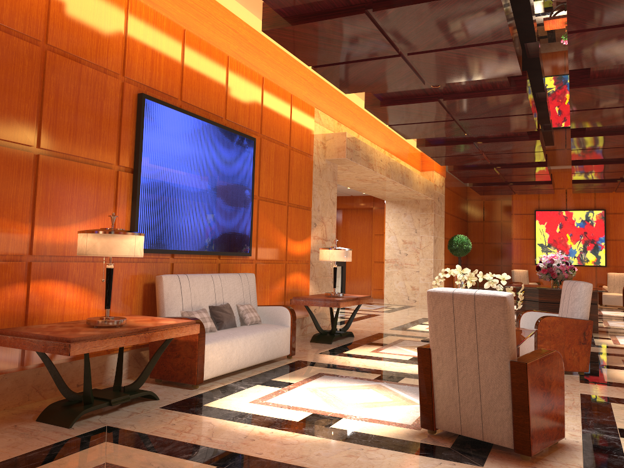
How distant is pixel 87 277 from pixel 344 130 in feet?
20.0

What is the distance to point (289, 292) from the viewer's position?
7.74 m

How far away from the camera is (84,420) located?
12.3 ft

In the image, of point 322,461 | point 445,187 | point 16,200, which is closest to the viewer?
point 322,461

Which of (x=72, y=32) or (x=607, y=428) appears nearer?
(x=607, y=428)

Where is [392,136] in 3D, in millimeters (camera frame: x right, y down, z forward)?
(1800, -2168, 12235)

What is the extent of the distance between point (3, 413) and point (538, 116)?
10.7 metres

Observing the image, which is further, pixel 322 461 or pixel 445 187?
pixel 445 187

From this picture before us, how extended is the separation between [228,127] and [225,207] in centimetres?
95

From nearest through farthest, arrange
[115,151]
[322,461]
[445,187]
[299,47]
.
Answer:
[322,461] < [115,151] < [299,47] < [445,187]

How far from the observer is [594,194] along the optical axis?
669 inches

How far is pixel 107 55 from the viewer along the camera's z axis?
15.3ft

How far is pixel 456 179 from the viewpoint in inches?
742

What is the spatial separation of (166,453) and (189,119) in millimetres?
3443

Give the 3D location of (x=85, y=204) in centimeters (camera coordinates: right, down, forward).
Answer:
(-184, -24, 450)

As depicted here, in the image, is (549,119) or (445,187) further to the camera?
(445,187)

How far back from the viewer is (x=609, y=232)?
16.8 m

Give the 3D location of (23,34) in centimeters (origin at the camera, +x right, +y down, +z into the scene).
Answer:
(-210, -145, 397)

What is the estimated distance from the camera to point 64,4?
4263mm

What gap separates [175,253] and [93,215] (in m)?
1.04

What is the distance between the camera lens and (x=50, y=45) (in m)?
4.18

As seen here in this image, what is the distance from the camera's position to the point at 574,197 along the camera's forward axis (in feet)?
56.5

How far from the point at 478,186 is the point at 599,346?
26.7ft
